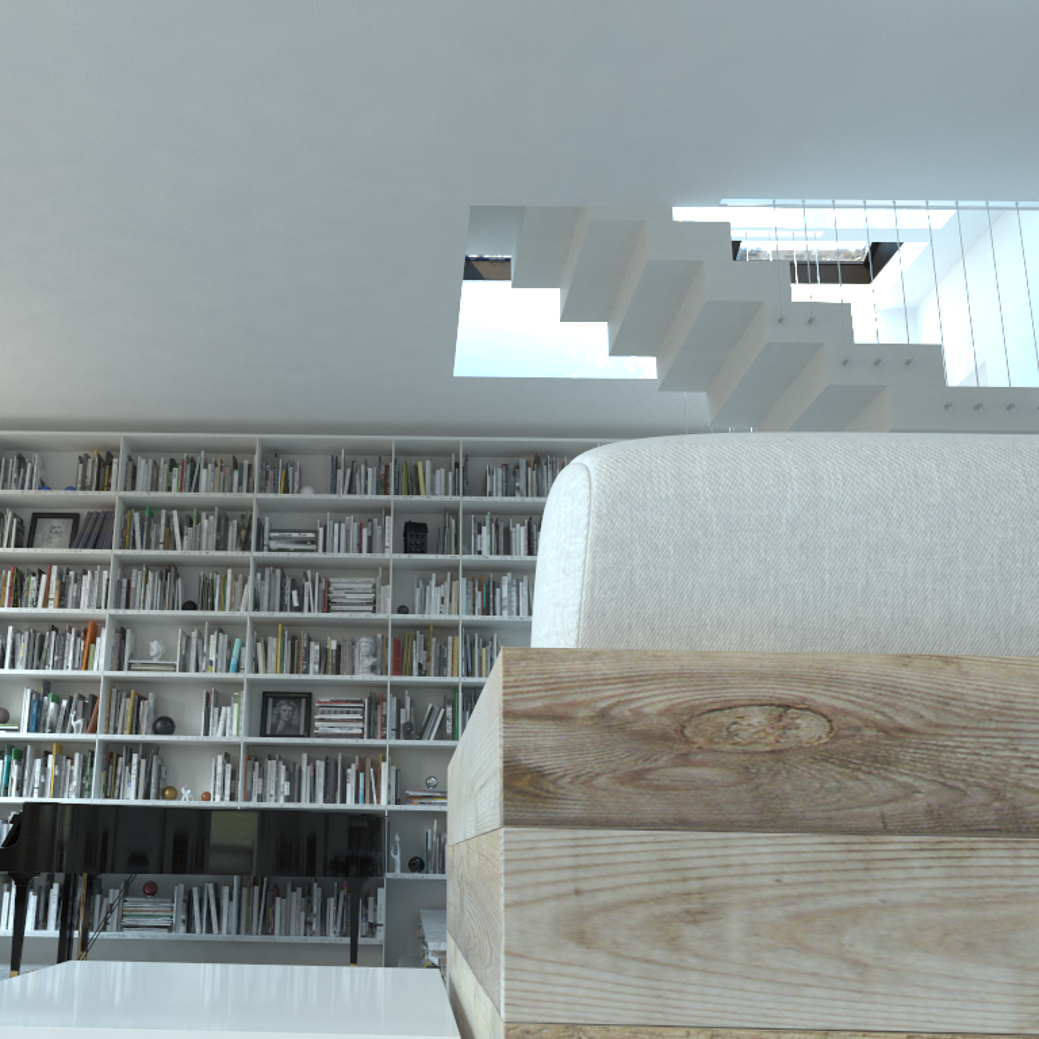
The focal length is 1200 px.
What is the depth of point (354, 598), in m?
7.33
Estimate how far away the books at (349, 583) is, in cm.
735.5
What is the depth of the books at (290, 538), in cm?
744.5
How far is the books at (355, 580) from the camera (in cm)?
736.5
